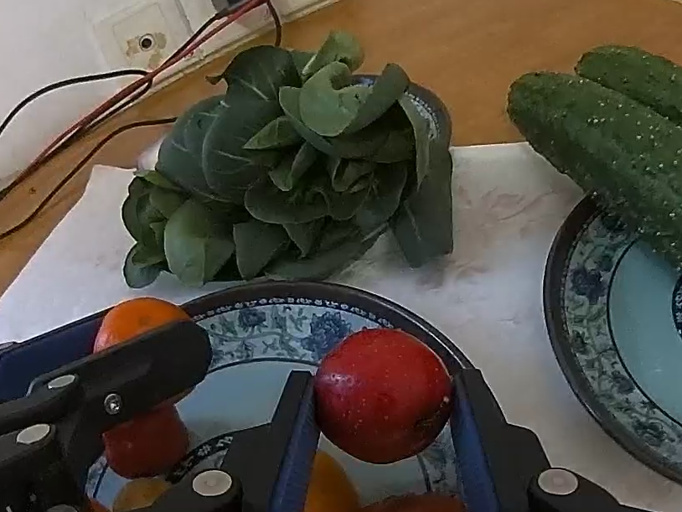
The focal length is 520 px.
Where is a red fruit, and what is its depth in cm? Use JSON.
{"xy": [382, 394], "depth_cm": 10.5}
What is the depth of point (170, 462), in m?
0.152
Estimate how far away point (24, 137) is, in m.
0.415
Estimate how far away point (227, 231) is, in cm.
20.5
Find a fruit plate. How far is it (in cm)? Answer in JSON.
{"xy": [253, 315], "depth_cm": 19.1}
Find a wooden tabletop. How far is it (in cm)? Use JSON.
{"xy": [555, 24], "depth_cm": 36.2}
